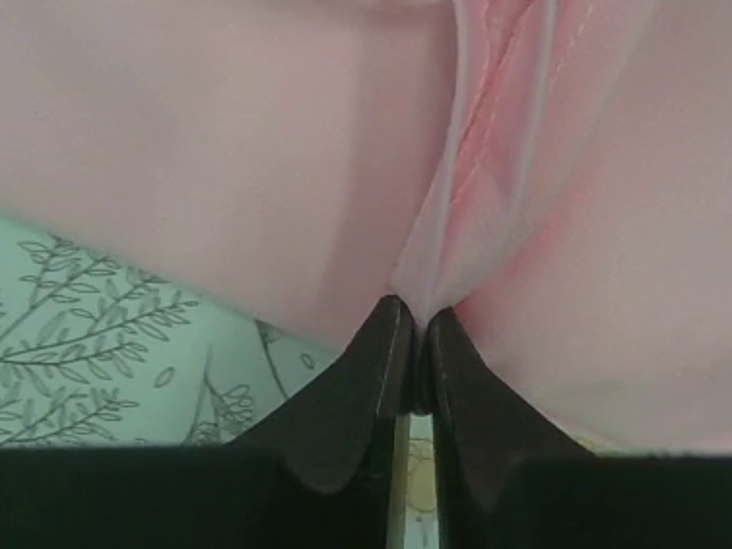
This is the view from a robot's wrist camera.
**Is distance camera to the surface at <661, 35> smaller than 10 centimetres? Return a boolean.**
False

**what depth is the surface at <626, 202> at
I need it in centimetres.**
17.0 centimetres

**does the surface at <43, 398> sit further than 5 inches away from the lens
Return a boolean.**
True

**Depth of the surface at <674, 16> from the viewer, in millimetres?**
164 millimetres

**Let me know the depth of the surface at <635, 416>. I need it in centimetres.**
17.6 centimetres

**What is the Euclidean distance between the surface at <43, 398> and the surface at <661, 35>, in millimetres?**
166 millimetres

